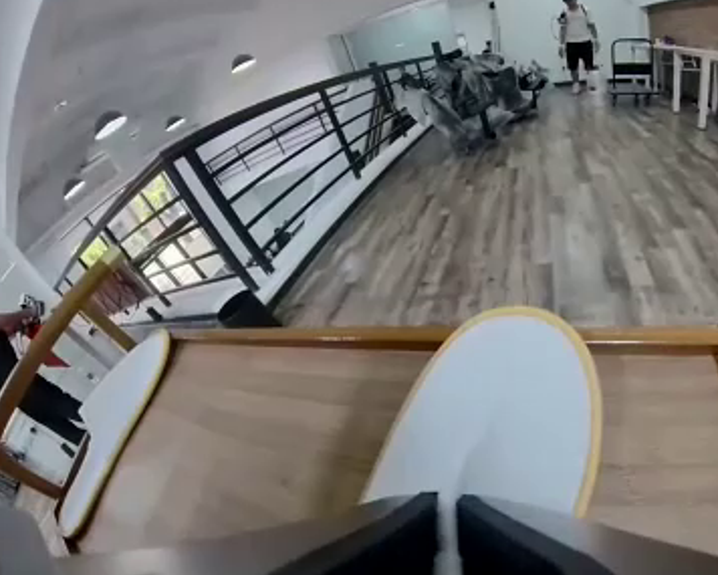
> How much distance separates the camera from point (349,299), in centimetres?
I'd say 157.0 cm.
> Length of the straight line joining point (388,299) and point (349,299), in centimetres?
The distance is about 23.3 cm.
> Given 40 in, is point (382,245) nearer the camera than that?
no
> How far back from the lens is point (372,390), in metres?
It's 0.194 m away.
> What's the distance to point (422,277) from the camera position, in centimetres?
About 144.1 cm.
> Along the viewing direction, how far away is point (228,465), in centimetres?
Depth: 20.5 cm.
